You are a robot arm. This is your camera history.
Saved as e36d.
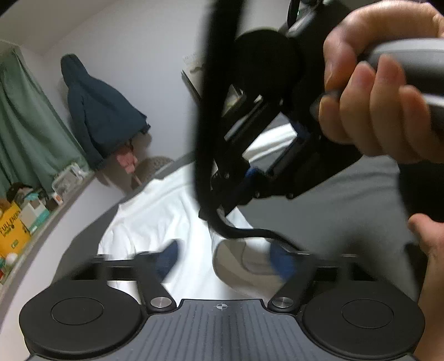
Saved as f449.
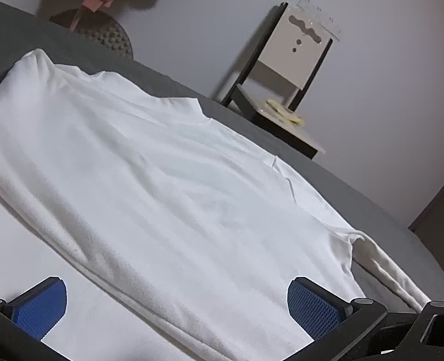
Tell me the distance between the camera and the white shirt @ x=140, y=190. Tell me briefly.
About 0.277m from the camera.

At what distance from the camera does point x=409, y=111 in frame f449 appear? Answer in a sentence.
The camera is 2.218m from point x=409, y=111 in frame f449.

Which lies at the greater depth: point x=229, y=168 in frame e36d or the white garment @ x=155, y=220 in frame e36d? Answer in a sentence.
The white garment @ x=155, y=220 in frame e36d is deeper.

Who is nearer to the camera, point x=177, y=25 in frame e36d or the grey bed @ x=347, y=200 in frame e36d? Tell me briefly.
Should be the grey bed @ x=347, y=200 in frame e36d.

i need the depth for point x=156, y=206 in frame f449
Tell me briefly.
About 0.274m.

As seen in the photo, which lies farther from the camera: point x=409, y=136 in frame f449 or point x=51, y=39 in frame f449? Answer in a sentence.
That would be point x=409, y=136 in frame f449.

